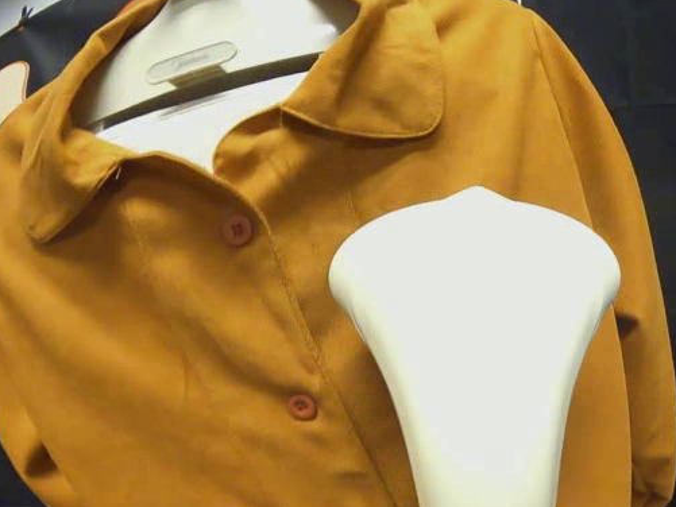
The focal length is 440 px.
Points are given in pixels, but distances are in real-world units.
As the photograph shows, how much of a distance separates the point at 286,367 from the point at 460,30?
0.705 ft

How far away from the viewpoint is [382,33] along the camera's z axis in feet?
0.64

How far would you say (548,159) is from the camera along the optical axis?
0.655 ft

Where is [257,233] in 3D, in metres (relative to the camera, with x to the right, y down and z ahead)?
(-0.037, -0.011, 0.199)

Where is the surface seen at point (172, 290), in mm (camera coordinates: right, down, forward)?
(-82, 16, 203)

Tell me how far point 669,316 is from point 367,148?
65.7cm

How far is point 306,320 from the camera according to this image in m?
0.20

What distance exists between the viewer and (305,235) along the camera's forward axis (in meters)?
0.20

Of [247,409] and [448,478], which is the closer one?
[448,478]

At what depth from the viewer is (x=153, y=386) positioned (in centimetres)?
20.7

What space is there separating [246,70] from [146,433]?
0.22m

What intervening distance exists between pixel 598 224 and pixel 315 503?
238 mm

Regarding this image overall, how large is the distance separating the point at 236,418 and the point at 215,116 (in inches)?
6.63

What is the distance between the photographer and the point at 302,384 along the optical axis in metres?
0.20

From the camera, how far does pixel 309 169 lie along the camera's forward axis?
0.20 m

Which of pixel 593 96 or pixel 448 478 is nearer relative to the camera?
pixel 448 478

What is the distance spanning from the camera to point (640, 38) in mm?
556

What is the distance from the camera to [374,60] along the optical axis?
19.2 centimetres

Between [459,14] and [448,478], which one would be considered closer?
[448,478]

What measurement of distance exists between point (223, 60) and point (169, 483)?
25.5cm

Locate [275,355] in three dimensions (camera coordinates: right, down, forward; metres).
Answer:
(-0.031, 0.052, 0.202)
